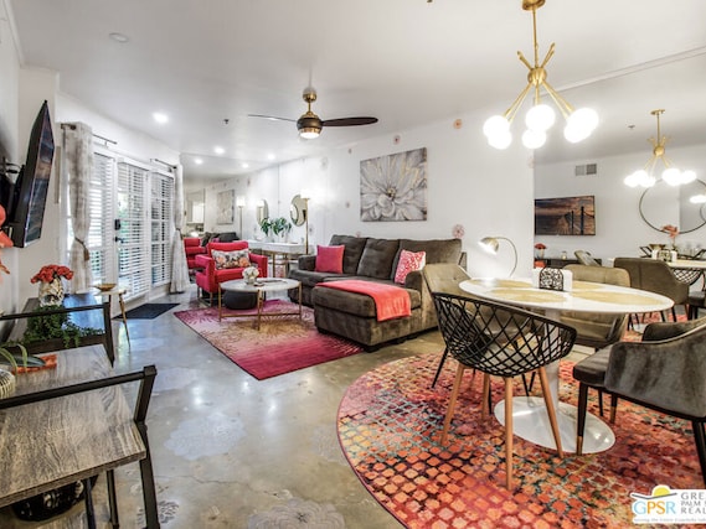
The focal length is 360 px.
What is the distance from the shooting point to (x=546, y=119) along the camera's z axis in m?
1.97

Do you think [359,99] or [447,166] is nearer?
[359,99]

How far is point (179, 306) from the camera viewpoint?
5.29 meters

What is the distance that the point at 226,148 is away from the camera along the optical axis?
6.28 m

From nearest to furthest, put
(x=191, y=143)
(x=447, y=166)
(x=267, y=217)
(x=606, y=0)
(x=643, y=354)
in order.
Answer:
1. (x=643, y=354)
2. (x=606, y=0)
3. (x=447, y=166)
4. (x=191, y=143)
5. (x=267, y=217)

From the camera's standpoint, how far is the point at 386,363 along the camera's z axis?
10.3 ft

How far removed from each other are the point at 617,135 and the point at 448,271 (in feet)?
13.9

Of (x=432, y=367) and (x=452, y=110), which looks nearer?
(x=432, y=367)

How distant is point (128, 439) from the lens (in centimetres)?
85

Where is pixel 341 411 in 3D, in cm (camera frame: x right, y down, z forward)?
(-7, 94, 228)

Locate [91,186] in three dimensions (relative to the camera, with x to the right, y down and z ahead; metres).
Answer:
(-3.12, -0.93, 4.23)

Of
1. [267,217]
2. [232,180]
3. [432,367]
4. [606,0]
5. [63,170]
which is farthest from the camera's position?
[232,180]

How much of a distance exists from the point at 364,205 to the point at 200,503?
4.79 metres

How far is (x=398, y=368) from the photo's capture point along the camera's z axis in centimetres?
300

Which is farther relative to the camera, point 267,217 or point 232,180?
point 232,180

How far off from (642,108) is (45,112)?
5.49 metres

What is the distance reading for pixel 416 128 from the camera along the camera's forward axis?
4.99 metres

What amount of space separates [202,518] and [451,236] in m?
4.03

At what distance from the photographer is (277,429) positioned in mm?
2081

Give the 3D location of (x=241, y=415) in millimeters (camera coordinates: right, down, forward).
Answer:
(-696, 941, 2222)

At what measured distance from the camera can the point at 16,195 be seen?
2.21 m

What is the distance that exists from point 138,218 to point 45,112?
11.4 ft

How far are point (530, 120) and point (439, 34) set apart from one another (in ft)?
3.58
